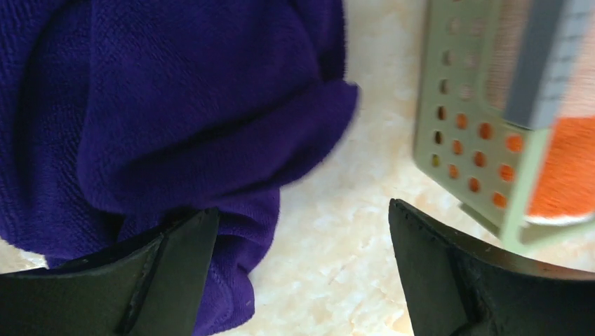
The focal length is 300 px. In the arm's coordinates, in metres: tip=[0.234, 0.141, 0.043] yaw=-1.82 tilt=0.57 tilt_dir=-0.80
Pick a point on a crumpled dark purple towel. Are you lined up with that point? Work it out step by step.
Crumpled dark purple towel: at (176, 105)
Going straight down, the gripper lands at: (283, 178)
Error right in the picture ≈ -0.050 m
Error up in the picture ≈ 0.054 m
Picture right, in the arm's axes = (cos(yaw), sin(yaw)) = (cos(-1.82), sin(-1.82)) = (-0.247, -0.969)
Picture up, in the arm's axes = (-sin(yaw), cos(yaw)) = (0.969, -0.247)
Move = error right · picture right + error up · picture up = -0.050 · (-0.247, -0.969) + 0.054 · (0.969, -0.247) = (0.065, 0.035) m
Goal = tip + move = (0.234, 0.141) + (0.065, 0.035) = (0.299, 0.176) m
Distance to move = √(0.065² + 0.035²) = 0.074 m
Lined up (within 0.02 m)? 0.074 ≥ 0.02, so no
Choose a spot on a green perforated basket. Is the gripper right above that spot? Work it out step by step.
Green perforated basket: at (449, 140)
Going straight down, the gripper lands at: (283, 178)
Error right in the picture ≈ 0.085 m
Error up in the picture ≈ 0.026 m
Picture right, in the arm's axes = (cos(yaw), sin(yaw)) = (cos(-1.82), sin(-1.82)) = (-0.247, -0.969)
Picture up, in the arm's axes = (-sin(yaw), cos(yaw)) = (0.969, -0.247)
Move = error right · picture right + error up · picture up = 0.085 · (-0.247, -0.969) + 0.026 · (0.969, -0.247) = (0.004, -0.089) m
Goal = tip + move = (0.234, 0.141) + (0.004, -0.089) = (0.238, 0.052) m
Distance to move = √(0.004² + (-0.089)²) = 0.089 m
Lined up (within 0.02 m)? 0.089 ≥ 0.02, so no
